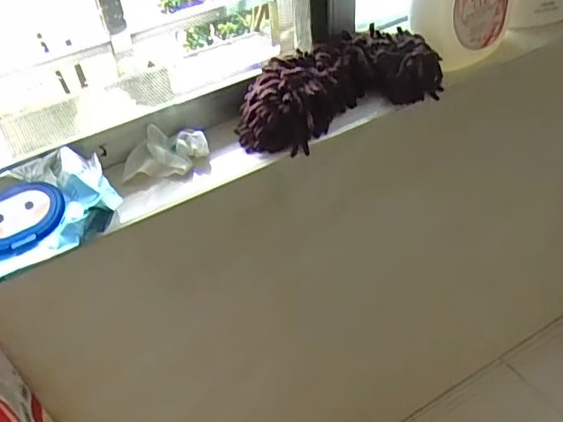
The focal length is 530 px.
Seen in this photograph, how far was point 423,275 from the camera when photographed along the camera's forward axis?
1272 mm

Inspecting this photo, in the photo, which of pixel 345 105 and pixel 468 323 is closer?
pixel 345 105

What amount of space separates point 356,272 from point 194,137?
632mm

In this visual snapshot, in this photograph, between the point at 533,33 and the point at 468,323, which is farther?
the point at 468,323

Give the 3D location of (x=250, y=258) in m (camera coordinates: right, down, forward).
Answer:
(-0.056, 0.087, 0.952)

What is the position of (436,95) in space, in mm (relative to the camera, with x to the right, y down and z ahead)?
(205, -154, 713)

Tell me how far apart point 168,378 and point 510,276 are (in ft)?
3.064

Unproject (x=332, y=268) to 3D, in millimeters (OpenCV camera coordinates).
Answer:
(108, 123, 1129)

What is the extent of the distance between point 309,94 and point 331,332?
2.573 ft

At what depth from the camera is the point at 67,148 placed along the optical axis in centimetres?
56.3

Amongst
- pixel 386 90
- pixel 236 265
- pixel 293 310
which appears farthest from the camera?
pixel 293 310

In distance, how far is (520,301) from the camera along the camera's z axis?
1.497 metres

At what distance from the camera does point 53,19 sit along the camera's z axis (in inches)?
29.70

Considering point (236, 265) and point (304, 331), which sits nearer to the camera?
point (236, 265)

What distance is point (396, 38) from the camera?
68.6 cm

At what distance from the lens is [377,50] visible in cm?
69.8

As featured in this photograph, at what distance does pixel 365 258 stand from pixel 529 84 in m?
0.462

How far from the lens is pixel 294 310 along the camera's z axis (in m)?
1.196

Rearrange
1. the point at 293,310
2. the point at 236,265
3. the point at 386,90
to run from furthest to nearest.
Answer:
the point at 293,310 > the point at 236,265 > the point at 386,90

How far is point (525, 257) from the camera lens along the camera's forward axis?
138.3 cm

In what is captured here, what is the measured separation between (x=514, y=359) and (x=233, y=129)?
117.0 centimetres

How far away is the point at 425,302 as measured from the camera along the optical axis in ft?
4.474

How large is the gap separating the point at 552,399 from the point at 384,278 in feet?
1.984
